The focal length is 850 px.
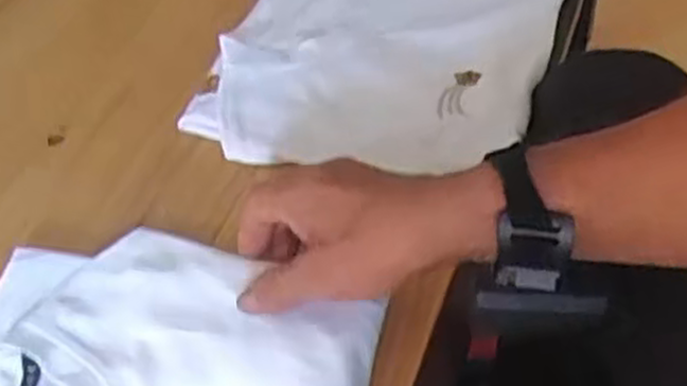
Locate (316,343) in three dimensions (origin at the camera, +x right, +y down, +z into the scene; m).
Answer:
(-0.014, 0.080, 0.465)

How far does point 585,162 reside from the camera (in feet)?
1.294

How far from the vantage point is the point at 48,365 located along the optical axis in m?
0.484

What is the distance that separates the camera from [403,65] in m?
0.610

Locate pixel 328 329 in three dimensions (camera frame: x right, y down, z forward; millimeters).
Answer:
(-8, 73, 470)

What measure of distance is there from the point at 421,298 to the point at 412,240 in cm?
6.7

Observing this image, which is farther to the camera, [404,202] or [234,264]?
[234,264]

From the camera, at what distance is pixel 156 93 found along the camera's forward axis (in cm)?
67.3

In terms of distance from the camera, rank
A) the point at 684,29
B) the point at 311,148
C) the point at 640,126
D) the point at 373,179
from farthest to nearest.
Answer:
the point at 684,29 → the point at 311,148 → the point at 373,179 → the point at 640,126

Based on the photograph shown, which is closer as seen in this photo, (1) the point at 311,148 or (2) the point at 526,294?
(2) the point at 526,294

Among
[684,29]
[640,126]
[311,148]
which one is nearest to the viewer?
[640,126]

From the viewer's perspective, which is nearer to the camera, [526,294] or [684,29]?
[526,294]

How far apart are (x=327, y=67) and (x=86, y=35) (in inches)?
7.63

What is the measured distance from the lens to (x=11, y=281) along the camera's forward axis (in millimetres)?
510

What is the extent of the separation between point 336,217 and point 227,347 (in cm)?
9.6

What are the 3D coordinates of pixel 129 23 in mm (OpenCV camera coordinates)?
(-166, -133, 680)

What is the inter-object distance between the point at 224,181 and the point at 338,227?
0.154 m

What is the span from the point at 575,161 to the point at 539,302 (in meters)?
0.079

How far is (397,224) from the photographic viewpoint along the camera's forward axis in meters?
0.418

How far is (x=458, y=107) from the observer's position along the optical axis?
575 mm

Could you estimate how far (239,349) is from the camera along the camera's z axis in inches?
18.39

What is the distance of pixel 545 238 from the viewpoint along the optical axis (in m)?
0.396

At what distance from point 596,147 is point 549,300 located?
3.31 inches
